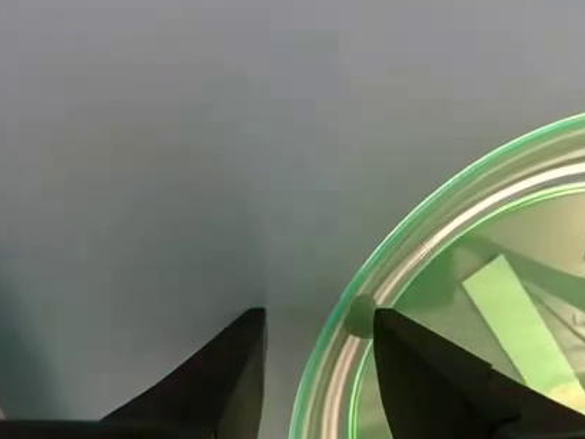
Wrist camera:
Relative to the gripper, the translucent green plate at pixel <528, 299> is on the right.
The translucent green plate at pixel <528, 299> lies at roughly 0.123 meters from the camera.
